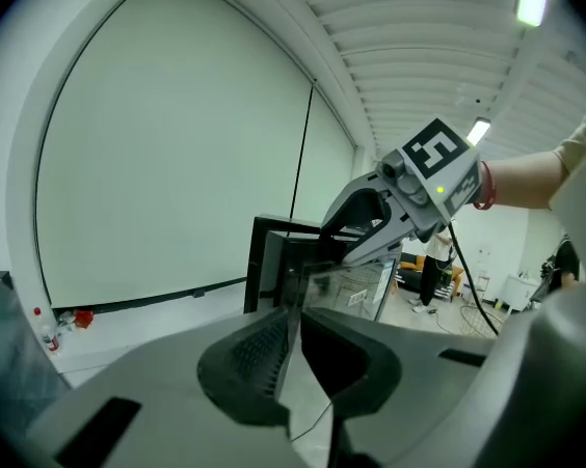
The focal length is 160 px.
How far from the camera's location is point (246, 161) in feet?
3.37

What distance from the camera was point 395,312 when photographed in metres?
1.84

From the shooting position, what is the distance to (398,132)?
2.27 meters

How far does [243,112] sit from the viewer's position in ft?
2.90

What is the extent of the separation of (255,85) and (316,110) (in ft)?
3.01

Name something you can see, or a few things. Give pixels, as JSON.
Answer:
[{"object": "pane", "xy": [296, 305]}]

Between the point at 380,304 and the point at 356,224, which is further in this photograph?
the point at 380,304

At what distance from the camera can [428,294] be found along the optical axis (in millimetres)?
1906

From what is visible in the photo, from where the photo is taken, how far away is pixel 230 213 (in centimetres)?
102.8

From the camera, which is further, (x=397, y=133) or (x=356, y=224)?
(x=397, y=133)

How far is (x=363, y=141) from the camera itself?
254.0cm

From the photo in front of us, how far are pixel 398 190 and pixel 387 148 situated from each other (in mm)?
3962

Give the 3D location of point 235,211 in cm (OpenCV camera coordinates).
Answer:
(-40.3, -15.9, 105.6)

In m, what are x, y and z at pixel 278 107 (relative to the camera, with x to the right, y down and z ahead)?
(-0.119, -1.070, 1.103)

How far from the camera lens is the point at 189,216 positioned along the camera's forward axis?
2.651 ft

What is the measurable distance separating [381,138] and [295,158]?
248.8 cm

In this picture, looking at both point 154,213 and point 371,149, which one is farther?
point 371,149

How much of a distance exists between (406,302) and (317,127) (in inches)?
114.41
